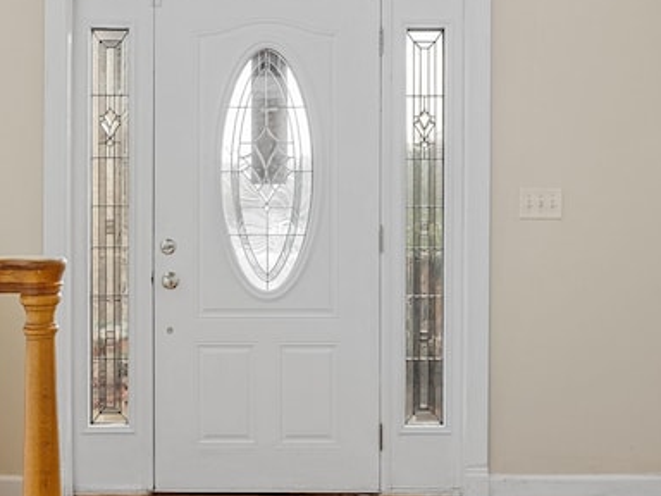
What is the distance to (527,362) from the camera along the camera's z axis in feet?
12.0

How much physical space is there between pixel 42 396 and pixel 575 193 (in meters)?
2.64

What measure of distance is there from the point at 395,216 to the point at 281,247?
0.46m

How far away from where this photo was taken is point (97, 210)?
3.54 metres

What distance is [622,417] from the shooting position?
3.71 meters

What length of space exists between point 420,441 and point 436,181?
40.6 inches

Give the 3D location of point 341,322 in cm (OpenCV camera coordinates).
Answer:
(4, 29, 364)

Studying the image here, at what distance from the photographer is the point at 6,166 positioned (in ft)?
11.3

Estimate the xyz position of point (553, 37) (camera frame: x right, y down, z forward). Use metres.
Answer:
(0.87, -0.83, 3.59)

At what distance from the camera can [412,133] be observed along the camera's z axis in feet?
11.9

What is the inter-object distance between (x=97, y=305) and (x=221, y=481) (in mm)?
850

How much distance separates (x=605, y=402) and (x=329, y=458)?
1102 mm

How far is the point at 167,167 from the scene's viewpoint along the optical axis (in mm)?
3534

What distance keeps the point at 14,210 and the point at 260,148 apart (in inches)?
39.1

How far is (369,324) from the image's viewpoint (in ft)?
12.0

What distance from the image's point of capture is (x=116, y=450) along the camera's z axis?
3.59m

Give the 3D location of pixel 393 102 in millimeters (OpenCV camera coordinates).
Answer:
(246, -574, 3584)

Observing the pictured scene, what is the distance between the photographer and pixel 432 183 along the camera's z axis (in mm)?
3642
